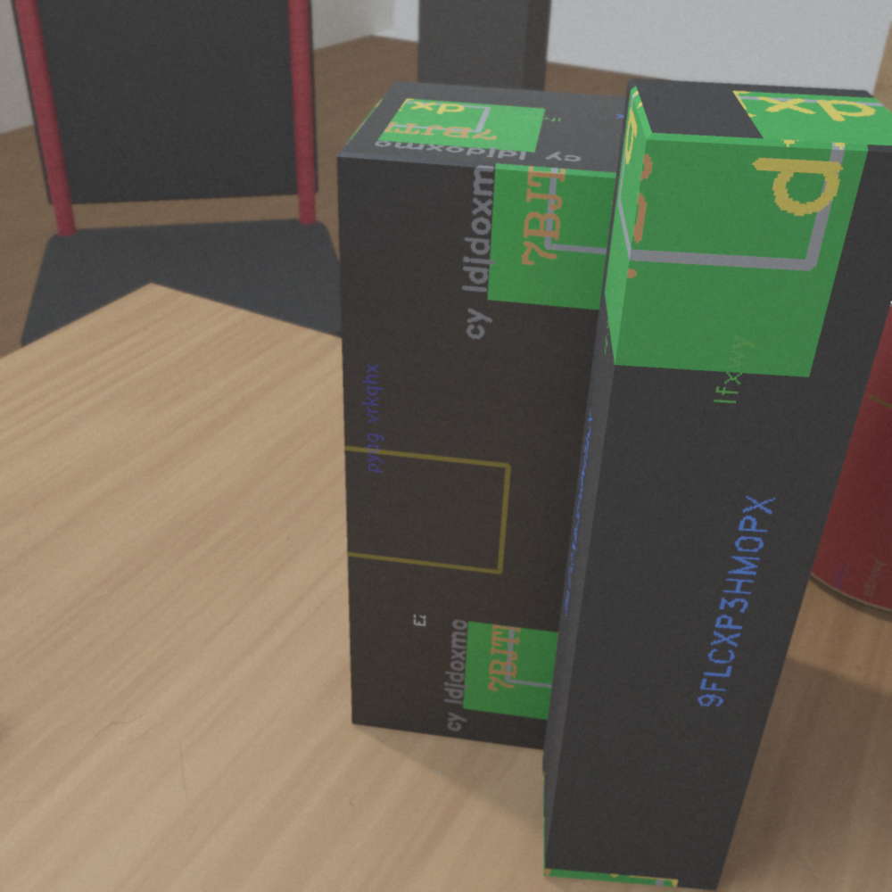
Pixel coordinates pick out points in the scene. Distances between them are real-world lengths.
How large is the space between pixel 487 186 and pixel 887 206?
0.249 feet

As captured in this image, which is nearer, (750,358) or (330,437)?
(750,358)

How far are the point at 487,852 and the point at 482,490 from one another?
9.5cm

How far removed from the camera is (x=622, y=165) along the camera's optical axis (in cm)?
18.3

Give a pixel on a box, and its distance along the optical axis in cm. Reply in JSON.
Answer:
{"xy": [708, 458], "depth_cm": 18.2}

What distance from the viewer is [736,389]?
0.572 ft

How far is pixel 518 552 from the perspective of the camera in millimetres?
249

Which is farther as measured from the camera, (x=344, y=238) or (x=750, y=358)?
(x=344, y=238)

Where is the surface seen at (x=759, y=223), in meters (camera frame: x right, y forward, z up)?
(0.049, 0.158, 0.035)

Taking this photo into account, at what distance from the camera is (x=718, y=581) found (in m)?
0.20

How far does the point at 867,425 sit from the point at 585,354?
0.14 metres

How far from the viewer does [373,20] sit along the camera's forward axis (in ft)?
16.80

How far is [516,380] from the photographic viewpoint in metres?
0.22

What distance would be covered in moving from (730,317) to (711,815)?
128 millimetres

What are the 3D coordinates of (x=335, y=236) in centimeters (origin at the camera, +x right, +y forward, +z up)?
(-30.9, 285.1, 58.7)

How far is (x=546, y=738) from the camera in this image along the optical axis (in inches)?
10.75

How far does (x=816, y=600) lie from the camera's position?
34.4 cm

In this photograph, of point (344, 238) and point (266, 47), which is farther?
point (266, 47)
